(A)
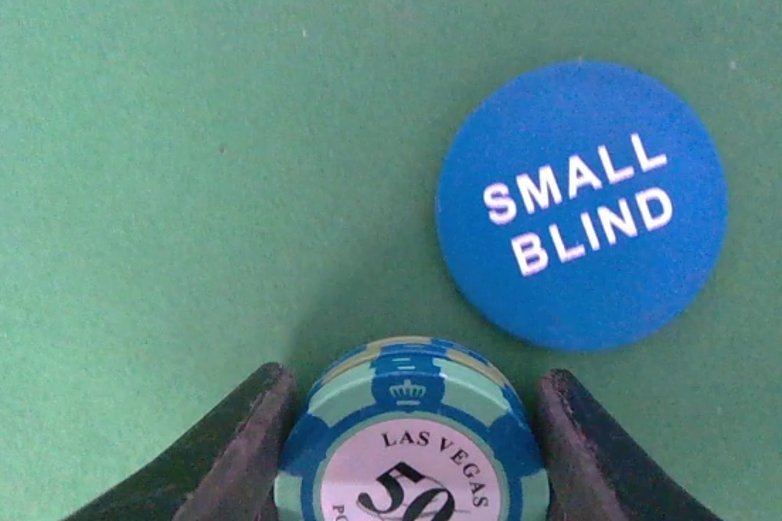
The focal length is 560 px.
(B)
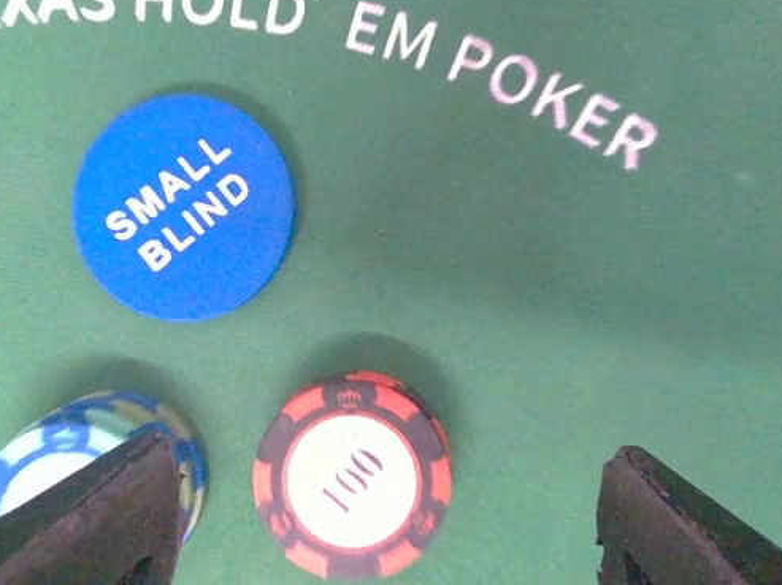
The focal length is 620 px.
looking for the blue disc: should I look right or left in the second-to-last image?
Right.

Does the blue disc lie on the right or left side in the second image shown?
Left.

